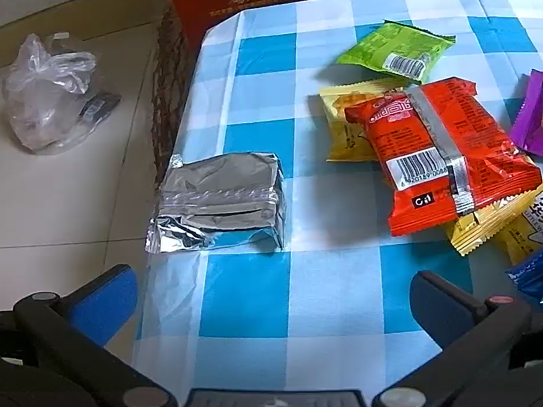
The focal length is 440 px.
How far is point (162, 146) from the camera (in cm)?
69.2
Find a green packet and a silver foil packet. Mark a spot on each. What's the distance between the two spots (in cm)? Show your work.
Green packet: at (400, 49), depth ≈ 32.8 cm
Silver foil packet: at (227, 200), depth ≈ 26.8 cm
Offset in the image plane ≈ 17.2 cm
Depth offset = 32.8 − 26.8 = 6.0 cm
Distance = √(offset in the image plane² + depth offset²) = √(17.2² + 6.0²) = 18.2 cm
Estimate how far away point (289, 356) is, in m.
0.231
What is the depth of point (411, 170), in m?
0.229
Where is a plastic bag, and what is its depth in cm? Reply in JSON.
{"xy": [54, 94], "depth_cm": 69.0}
